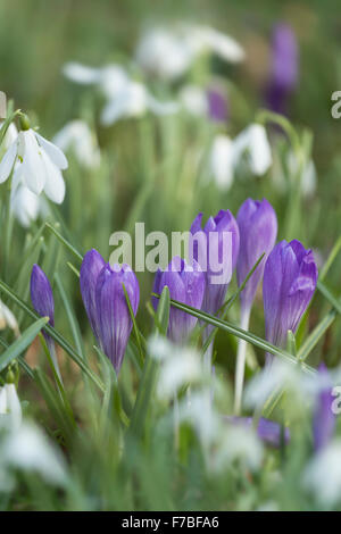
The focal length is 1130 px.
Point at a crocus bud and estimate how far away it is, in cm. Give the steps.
Location: (109, 303)
Edges: (94, 250), (118, 372)
Size in the image = √((118 - 94)² + (372 - 250)²) = 124 px
Real size ≈ 4.7 cm
Depth = focal length × real size / size in the image = 1130 × 4.7 / 124 = 42.8 cm
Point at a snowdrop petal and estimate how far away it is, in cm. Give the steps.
Location: (53, 181)
Edges: (42, 150), (59, 203)
Size in the image = √((59 - 42)² + (203 - 150)²) = 56 px
Real size ≈ 2.2 cm
Depth = focal length × real size / size in the image = 1130 × 2.2 / 56 = 44.4 cm
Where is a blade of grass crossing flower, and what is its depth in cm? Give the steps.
Location: (240, 333)
Edges: (155, 294), (314, 369)
Size in the image = √((314 - 155)² + (369 - 294)²) = 176 px
Real size ≈ 6.9 cm
Depth = focal length × real size / size in the image = 1130 × 6.9 / 176 = 44.3 cm
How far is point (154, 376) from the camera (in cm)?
41.7
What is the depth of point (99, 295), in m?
0.431
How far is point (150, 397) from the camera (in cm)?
42.1
